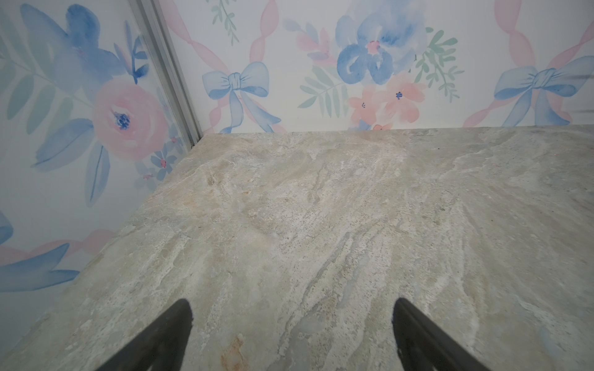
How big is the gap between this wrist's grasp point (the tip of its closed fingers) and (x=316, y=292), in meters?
0.109

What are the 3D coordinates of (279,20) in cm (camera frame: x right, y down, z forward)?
(-2.2, -28.0, 36.7)

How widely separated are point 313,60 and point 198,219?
1.104 feet

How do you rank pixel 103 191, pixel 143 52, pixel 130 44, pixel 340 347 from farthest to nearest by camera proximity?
pixel 143 52
pixel 130 44
pixel 103 191
pixel 340 347

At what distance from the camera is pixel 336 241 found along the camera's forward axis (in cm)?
23.4

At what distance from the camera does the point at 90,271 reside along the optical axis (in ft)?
0.749

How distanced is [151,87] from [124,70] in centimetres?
5.4

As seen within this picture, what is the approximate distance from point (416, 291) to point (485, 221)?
0.134 meters

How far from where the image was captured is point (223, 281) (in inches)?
8.19

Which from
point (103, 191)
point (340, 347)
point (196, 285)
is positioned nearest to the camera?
point (340, 347)

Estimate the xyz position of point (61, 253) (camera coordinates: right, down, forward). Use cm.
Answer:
(-28.9, 7.4, 25.9)

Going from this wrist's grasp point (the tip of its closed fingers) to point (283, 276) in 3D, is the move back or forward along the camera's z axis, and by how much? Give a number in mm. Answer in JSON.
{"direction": "forward", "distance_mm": 113}

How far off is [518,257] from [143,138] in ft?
1.793

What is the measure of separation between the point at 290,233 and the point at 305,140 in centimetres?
22.6

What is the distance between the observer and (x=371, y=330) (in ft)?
0.550

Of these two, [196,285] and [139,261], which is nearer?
[196,285]

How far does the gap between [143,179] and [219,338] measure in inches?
12.92

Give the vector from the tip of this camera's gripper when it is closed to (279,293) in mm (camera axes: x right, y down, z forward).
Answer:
(-11, 39, 100)

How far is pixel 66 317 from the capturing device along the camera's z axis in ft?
0.634

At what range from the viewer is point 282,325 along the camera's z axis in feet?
0.572

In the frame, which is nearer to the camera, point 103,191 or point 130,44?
point 103,191

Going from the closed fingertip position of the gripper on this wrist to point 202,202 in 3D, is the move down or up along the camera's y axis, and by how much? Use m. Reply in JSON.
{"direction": "up", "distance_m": 0.034}

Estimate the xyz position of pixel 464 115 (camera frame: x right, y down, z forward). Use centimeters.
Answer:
(35.0, -14.2, 42.1)

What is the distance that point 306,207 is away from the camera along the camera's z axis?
0.279m

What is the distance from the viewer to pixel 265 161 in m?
0.373

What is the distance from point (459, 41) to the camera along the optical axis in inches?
14.01

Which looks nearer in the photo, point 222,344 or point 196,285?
point 222,344
